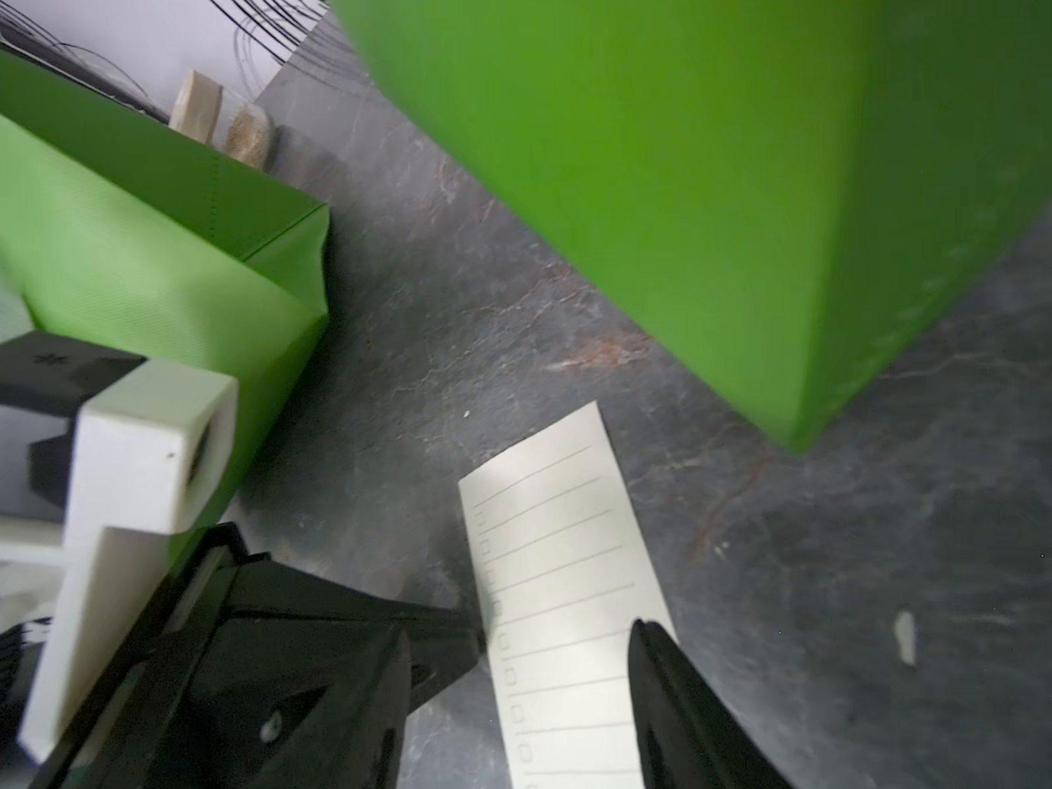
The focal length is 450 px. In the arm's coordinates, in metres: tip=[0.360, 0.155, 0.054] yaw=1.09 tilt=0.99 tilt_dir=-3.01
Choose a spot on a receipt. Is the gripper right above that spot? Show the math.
Receipt: pixel (554, 580)
Going straight down, the gripper lands at: (621, 617)
Error right in the picture ≈ -0.024 m
Error up in the picture ≈ 0.008 m
Picture right, in the arm's axes = (cos(yaw), sin(yaw)) = (cos(1.09), sin(1.09)) = (0.462, 0.887)
Picture up, in the arm's axes = (-sin(yaw), cos(yaw)) = (-0.887, 0.462)
Move = error right × picture right + error up × picture up = -0.024 × (0.462, 0.887) + 0.008 × (-0.887, 0.462) = (-0.018, -0.018) m
Goal = tip + move = (0.360, 0.155) + (-0.018, -0.018) = (0.342, 0.137) m
Length of the move = √((-0.018)² + (-0.018)²) = 0.025 m
Lined up (within 0.02 m)? 0.025 ≥ 0.02, so no
